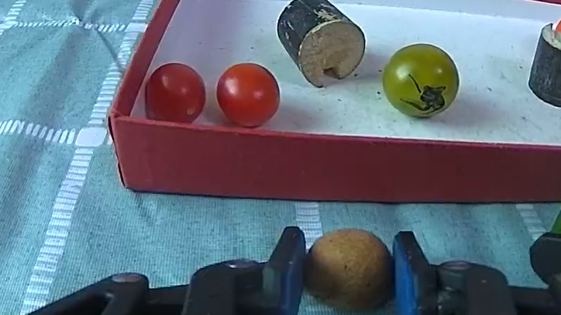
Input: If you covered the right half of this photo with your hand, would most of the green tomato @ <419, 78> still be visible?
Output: no
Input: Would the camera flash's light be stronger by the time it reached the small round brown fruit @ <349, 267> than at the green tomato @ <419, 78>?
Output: yes
